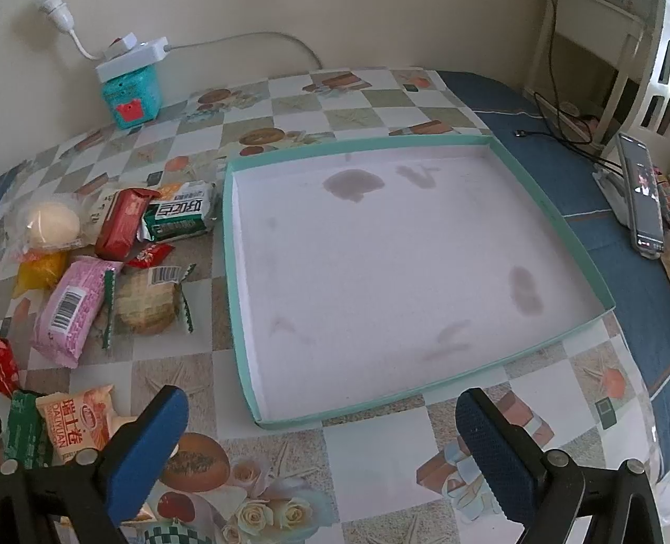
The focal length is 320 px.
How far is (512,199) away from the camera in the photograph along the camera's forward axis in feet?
0.955

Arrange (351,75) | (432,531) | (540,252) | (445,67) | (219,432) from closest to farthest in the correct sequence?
(432,531) → (219,432) → (540,252) → (351,75) → (445,67)

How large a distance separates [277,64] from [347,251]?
0.400 meters

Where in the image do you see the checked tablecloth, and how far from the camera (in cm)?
[366, 528], 13.8 cm

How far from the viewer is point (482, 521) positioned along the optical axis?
134 millimetres

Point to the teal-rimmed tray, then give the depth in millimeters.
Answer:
(419, 260), 244 millimeters

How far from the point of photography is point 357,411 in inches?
7.02

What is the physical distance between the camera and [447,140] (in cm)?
31.0

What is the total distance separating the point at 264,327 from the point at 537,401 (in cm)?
20.0

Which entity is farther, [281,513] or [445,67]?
[445,67]

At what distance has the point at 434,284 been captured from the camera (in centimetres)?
23.2

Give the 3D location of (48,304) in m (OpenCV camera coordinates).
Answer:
(-0.218, 0.020, 0.173)

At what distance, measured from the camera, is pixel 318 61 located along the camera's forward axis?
461 millimetres

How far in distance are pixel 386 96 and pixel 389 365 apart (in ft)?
1.252

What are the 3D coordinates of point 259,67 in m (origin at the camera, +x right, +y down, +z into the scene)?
(-0.119, -0.341, 0.446)

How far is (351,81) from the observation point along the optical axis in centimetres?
43.7

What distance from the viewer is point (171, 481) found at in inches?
5.85

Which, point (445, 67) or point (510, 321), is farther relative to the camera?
point (445, 67)

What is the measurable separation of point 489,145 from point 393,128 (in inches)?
4.54
